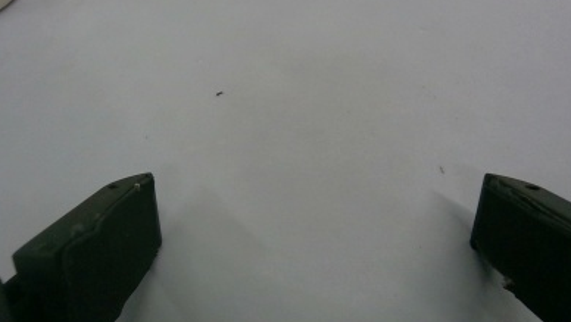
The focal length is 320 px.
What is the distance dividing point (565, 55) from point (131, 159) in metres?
0.172

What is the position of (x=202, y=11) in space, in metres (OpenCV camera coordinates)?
(-0.037, -0.067, 0.142)

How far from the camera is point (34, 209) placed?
101 millimetres

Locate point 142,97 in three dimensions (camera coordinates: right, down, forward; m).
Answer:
(-0.054, -0.024, 0.120)

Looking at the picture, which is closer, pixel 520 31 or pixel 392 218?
pixel 392 218

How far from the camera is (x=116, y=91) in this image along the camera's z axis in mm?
122

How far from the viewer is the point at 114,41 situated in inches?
5.28

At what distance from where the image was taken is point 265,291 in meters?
0.089

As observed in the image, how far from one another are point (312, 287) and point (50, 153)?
3.88 inches

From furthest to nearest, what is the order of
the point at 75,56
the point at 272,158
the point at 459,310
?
the point at 75,56 → the point at 272,158 → the point at 459,310

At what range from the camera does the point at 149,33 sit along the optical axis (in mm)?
136

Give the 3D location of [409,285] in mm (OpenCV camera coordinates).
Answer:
(35, 35, 89)

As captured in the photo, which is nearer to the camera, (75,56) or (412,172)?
(412,172)

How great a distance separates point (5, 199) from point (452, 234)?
14.1 cm

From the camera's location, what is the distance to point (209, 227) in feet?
0.321

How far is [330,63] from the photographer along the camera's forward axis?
12.8cm

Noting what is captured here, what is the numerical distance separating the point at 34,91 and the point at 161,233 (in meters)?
0.081

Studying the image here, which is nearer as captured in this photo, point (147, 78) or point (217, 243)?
point (217, 243)

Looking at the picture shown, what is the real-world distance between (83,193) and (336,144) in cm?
8.5

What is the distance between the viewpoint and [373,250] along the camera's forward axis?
0.308 ft

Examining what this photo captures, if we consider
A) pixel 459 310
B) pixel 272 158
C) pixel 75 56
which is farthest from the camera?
pixel 75 56

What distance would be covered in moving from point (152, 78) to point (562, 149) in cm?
15.1

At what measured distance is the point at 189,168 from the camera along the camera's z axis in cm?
10.7
